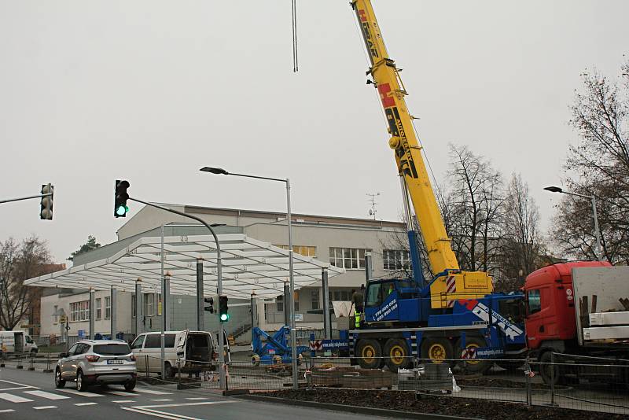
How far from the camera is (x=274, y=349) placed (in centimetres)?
3023

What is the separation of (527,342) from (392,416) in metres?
7.21

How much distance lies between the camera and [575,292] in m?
17.4

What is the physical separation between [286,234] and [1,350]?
909 inches

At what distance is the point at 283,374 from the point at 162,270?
6.16 meters

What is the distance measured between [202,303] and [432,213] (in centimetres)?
1218

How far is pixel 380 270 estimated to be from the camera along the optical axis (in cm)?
6044

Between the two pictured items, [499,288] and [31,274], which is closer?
[499,288]

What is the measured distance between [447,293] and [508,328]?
2.30 m

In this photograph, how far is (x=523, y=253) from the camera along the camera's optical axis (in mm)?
42688

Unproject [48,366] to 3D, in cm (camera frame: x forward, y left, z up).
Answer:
(3372, 1344, -792)

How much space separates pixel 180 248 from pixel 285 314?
1468cm

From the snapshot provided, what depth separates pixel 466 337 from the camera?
2225 cm

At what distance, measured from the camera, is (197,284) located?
98.2 ft

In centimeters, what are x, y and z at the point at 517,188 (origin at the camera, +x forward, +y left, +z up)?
(5044, -1536, 163)

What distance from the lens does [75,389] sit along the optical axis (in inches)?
853

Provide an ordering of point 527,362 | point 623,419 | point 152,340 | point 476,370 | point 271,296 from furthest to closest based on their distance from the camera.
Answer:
point 271,296
point 152,340
point 476,370
point 527,362
point 623,419

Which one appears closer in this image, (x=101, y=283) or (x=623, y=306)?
(x=623, y=306)

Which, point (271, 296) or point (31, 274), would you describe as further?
point (31, 274)

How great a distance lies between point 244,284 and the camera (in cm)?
4278

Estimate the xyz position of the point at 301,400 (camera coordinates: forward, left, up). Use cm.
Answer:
(1708, 33, -488)

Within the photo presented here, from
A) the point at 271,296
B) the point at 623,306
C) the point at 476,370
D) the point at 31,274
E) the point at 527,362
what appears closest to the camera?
the point at 527,362

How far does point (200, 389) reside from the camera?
2183 cm
